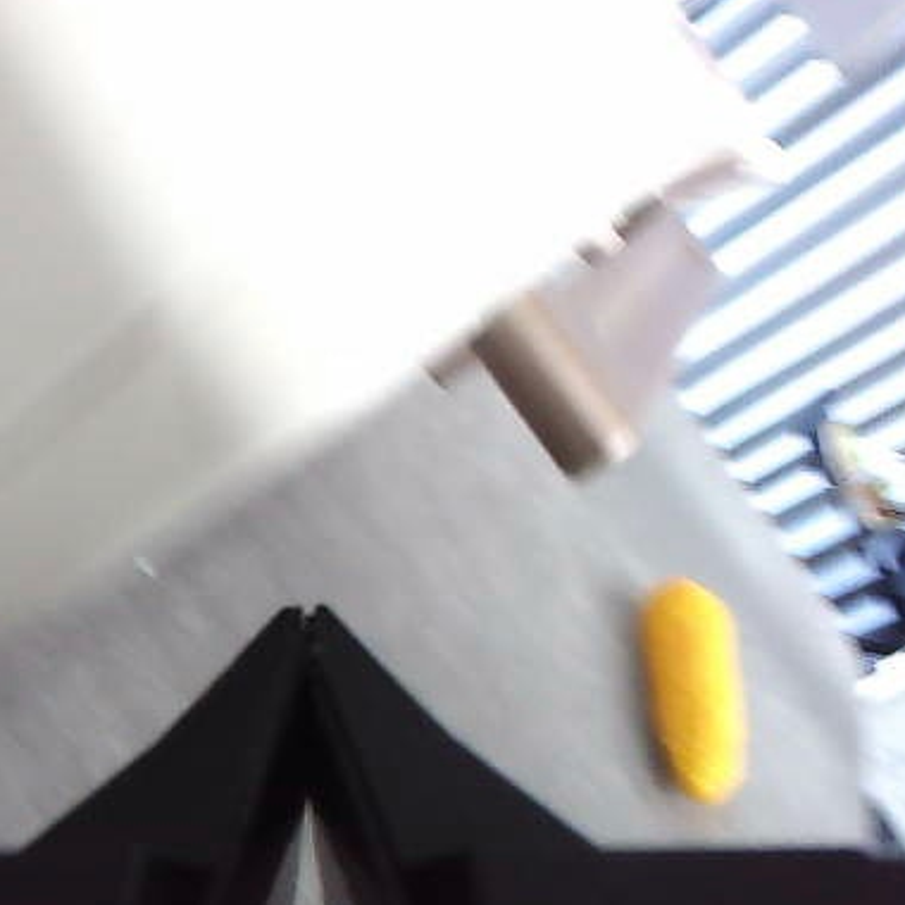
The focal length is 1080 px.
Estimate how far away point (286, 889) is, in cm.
10.8
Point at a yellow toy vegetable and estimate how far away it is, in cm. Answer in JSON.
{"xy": [684, 620], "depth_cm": 57.9}
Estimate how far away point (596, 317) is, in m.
0.171
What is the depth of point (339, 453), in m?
0.472
